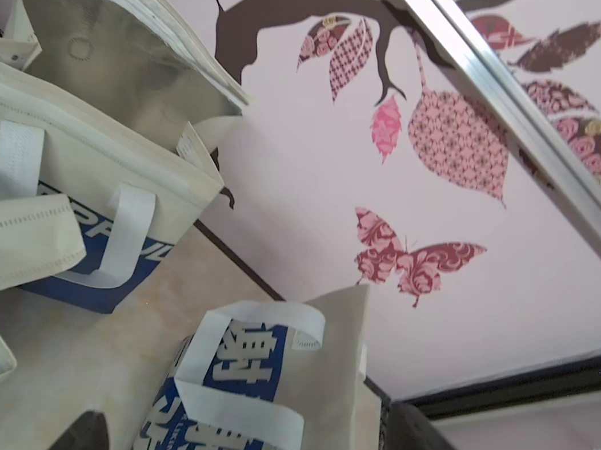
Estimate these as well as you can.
Tell me the distance from the viewpoint to pixel (31, 72). Reply in plain English.
The camera is 0.273 metres from pixel (31, 72).

Which is nearest the camera out of pixel (566, 179) and pixel (115, 158)? Reply in plain English.
Pixel (115, 158) is nearer.

Could you tell me how far apart pixel (566, 179) and pixel (159, 218) really are? Reply in plain English.
It's about 0.424 metres.

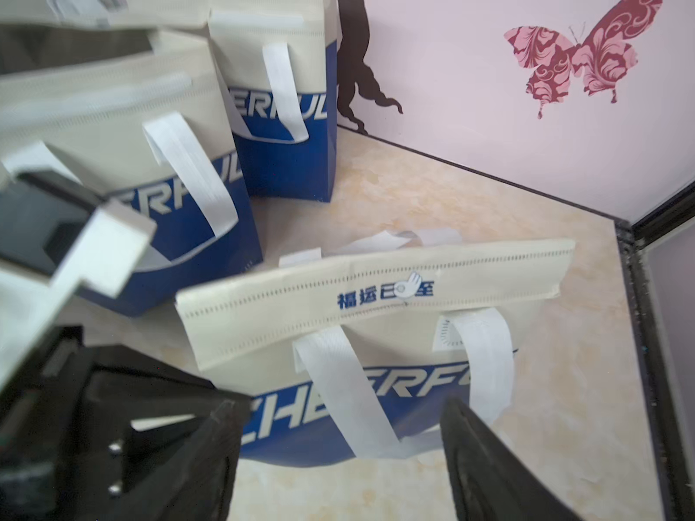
Tell me the distance from the viewpoint to pixel (178, 144). Reply in plain English.
The camera is 0.207 metres from pixel (178, 144).

Which is nearest the camera out of pixel (3, 340) and pixel (606, 486)? Reply in plain English.
Pixel (3, 340) is nearer.

Could you tell me how far apart pixel (489, 48) and pixel (3, 340) really are? Reply in plain English.
It's about 0.599 metres.

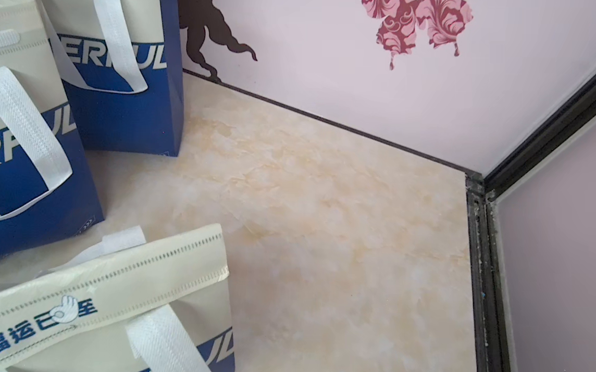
Tell me the distance from the viewpoint to pixel (373, 124). Reply in plain English.
The camera is 0.717 metres from pixel (373, 124).

Which is nearest the camera out of pixel (243, 93) and pixel (198, 340)? Reply in plain English.
Pixel (198, 340) is nearer.

Could you tell me how far apart pixel (440, 249) and pixel (243, 93) really are? Reply in plain English.
It's about 0.423 metres.

